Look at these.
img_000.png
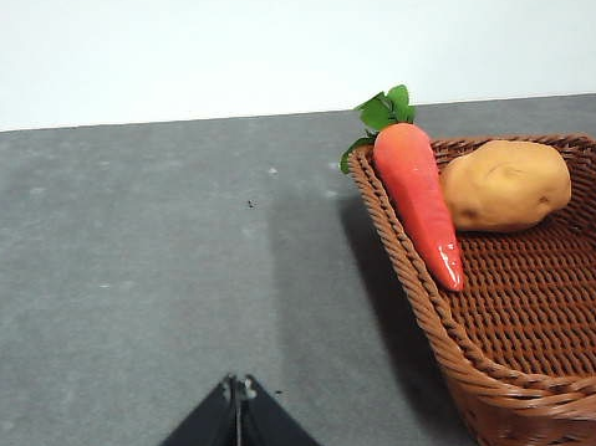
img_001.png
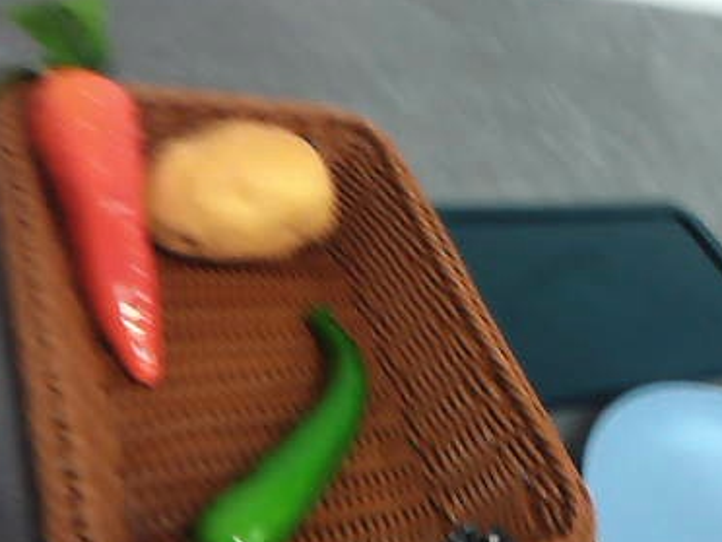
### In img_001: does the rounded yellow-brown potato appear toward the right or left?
left

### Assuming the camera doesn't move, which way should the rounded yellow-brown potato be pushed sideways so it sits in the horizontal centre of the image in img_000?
left

